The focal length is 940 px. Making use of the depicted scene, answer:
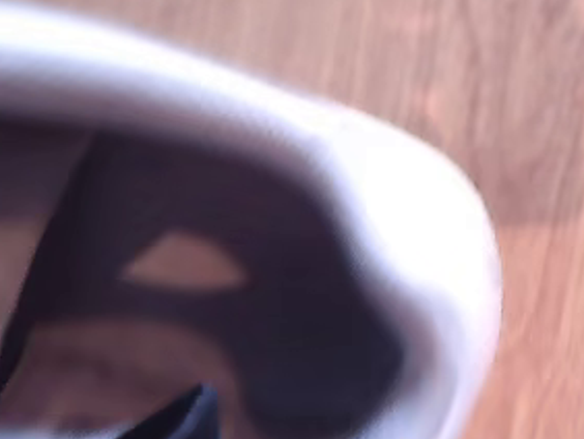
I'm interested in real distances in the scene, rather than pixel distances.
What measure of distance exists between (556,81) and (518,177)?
0.025 metres

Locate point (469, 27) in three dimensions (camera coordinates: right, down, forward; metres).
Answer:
(0.043, -0.047, 0.225)

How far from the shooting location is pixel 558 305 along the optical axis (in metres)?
0.225

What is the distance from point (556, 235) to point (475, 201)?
0.022 m

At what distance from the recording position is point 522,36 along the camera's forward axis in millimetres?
224

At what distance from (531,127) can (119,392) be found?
0.114 m

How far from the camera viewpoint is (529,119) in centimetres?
22.4

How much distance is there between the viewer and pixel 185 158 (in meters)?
0.216

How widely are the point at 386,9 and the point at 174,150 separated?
0.061m

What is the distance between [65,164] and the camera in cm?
19.3

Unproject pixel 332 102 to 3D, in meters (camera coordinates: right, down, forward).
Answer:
(0.010, -0.028, 0.228)

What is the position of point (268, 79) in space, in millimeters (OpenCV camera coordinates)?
(-6, -34, 229)

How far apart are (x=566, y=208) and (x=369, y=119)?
2.08 inches

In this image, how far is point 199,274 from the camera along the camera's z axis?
0.725 feet

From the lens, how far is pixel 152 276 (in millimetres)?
220

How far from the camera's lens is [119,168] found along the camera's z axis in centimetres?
21.3

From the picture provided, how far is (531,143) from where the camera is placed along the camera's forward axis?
0.224m

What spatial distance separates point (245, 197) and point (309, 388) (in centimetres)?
4.6
